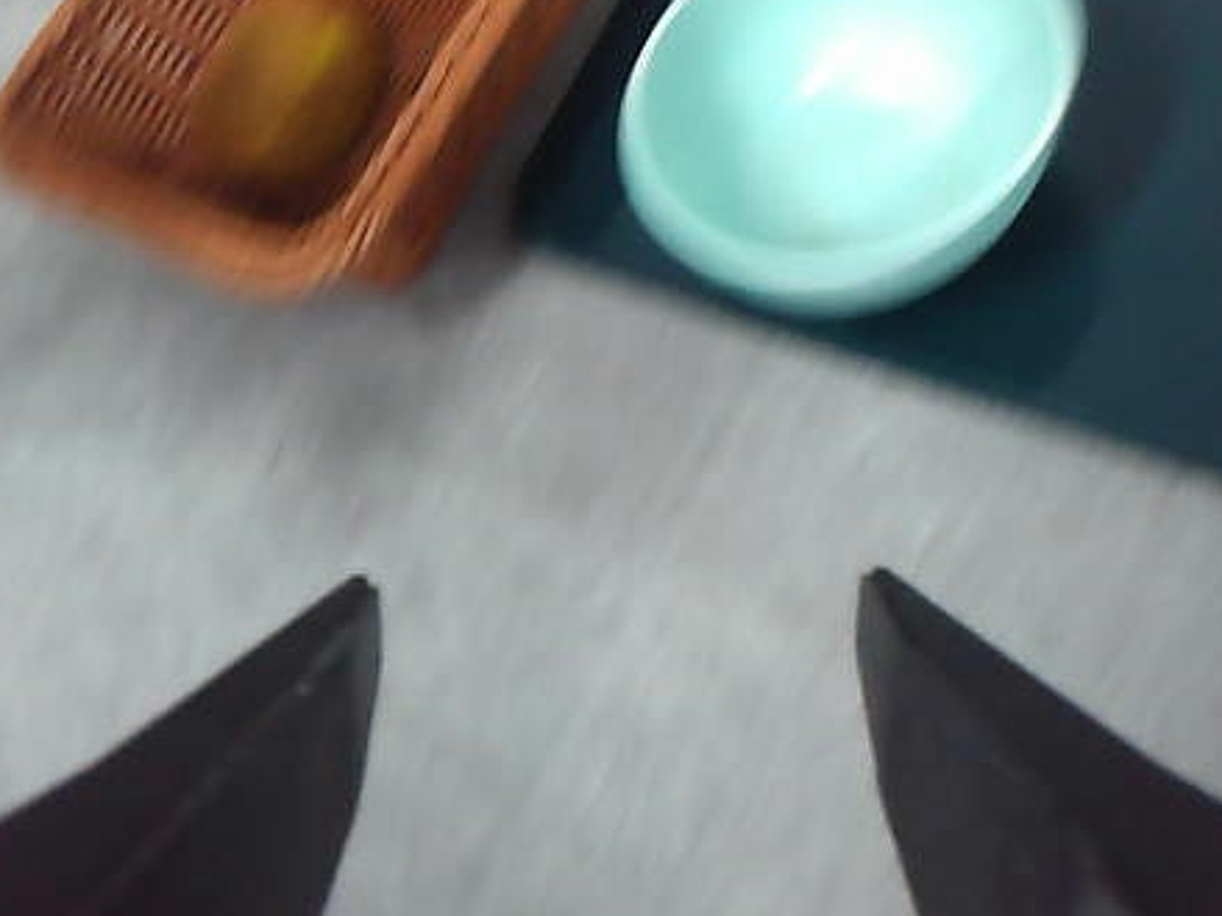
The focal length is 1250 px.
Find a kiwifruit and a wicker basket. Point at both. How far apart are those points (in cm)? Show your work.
Kiwifruit: at (290, 79), depth: about 43.1 cm
Wicker basket: at (510, 68), depth: about 42.9 cm
Offset in the image plane: about 7.6 cm
Depth offset = 43.1 - 42.9 = 0.2 cm
Straight-line distance = sqrt(offset in the image plane^2 + depth offset^2) = sqrt(7.6^2 + 0.2^2) = 7.6 cm
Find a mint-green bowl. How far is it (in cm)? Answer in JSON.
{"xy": [853, 98], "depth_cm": 39.0}
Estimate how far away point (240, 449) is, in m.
0.43
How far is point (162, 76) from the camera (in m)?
0.50
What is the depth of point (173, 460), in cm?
43.6
